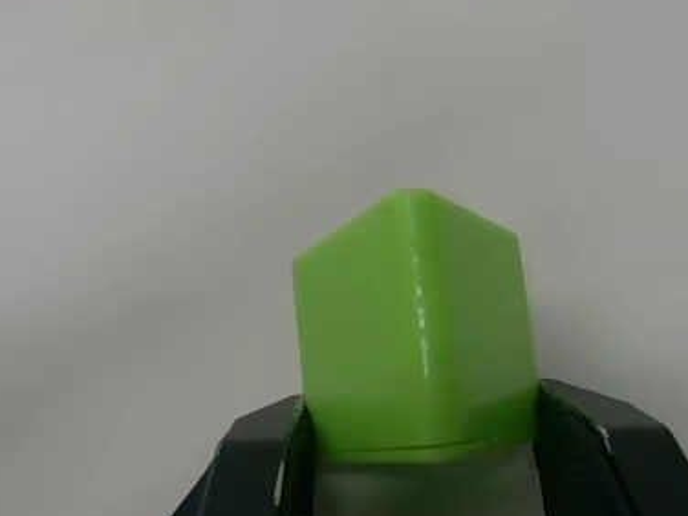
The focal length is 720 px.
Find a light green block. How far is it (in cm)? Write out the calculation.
Position in the image: (410, 299)
Edges: (401, 193), (428, 459)
Size in the image = √((428 − 401)² + (459 − 193)²) = 267 px
Real size ≈ 2.9 cm
Distance = focal length × real size ÷ size in the image = 720 × 2.9 ÷ 267 = 7.8 cm
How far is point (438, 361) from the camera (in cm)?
7.6
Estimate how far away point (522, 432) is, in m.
0.086
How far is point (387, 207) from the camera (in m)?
0.080
